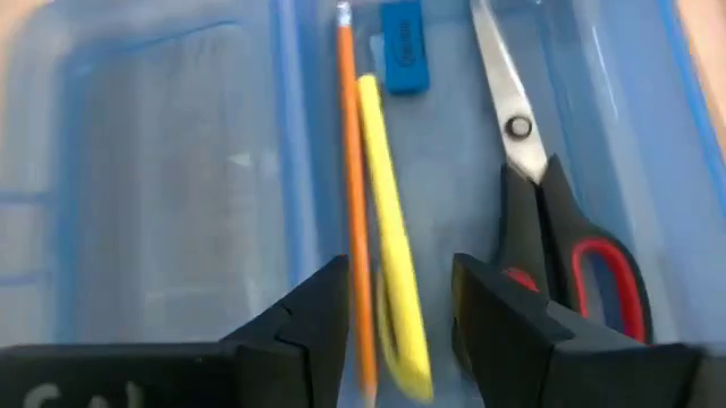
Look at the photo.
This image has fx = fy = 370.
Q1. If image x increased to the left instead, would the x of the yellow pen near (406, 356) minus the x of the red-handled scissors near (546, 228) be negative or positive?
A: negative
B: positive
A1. B

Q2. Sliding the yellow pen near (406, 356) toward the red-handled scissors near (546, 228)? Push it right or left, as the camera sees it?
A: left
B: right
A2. B

